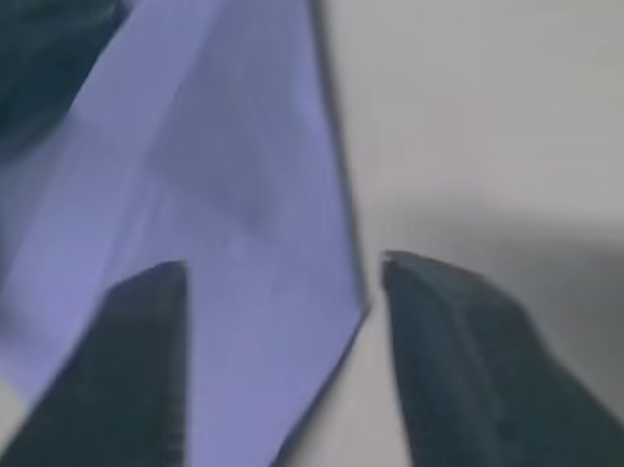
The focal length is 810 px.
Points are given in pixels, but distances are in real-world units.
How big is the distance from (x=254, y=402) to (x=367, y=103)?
0.059 metres

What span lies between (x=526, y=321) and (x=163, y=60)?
4.52 inches

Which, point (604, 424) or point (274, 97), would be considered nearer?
point (604, 424)

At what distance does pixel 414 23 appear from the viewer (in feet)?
0.460

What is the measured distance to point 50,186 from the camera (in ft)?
0.643

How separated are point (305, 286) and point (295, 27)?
50mm

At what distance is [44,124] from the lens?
19.3 centimetres

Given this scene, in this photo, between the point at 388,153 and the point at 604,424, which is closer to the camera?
the point at 604,424

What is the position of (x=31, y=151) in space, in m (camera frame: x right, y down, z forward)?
(-0.071, -0.021, 0.199)

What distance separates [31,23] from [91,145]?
0.031m

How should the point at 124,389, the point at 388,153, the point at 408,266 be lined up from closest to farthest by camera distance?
the point at 124,389, the point at 408,266, the point at 388,153

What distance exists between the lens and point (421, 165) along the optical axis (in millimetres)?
138

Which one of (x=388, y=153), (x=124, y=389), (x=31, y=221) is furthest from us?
(x=31, y=221)

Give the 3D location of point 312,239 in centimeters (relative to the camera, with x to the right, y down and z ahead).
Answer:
(0.0, 0.1, 14.9)

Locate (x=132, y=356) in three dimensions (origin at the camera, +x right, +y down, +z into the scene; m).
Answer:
(-0.016, 0.011, 0.073)

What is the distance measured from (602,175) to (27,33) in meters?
0.123

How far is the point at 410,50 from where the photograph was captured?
14.1cm

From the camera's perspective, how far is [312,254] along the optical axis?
0.489 feet

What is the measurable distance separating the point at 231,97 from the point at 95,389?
10.1cm

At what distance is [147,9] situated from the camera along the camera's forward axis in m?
0.175

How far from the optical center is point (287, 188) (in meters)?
0.153

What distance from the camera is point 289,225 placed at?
0.152 meters

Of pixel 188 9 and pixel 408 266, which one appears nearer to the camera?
pixel 408 266
